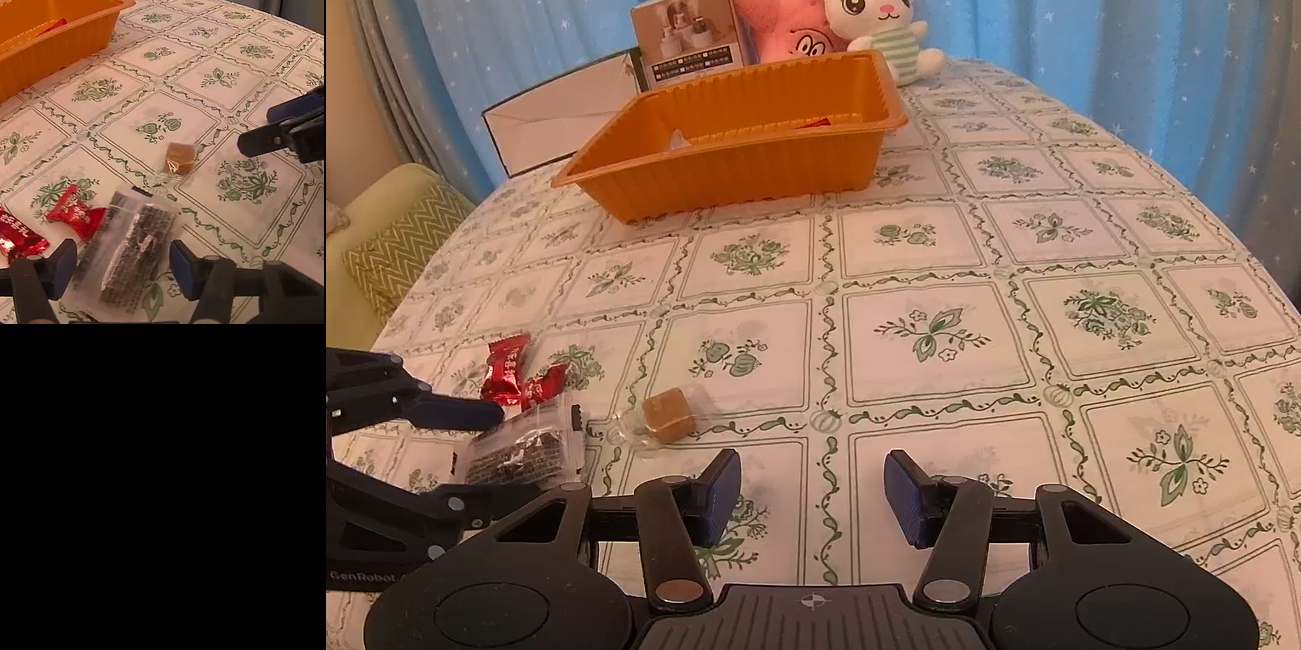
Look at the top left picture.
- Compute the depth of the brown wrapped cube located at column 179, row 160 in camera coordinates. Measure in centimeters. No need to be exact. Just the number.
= 20
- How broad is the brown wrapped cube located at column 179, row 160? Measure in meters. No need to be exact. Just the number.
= 0.02
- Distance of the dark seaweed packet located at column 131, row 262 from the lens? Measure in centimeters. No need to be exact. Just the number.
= 15
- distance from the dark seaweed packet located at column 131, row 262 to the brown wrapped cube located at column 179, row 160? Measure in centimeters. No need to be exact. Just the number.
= 9
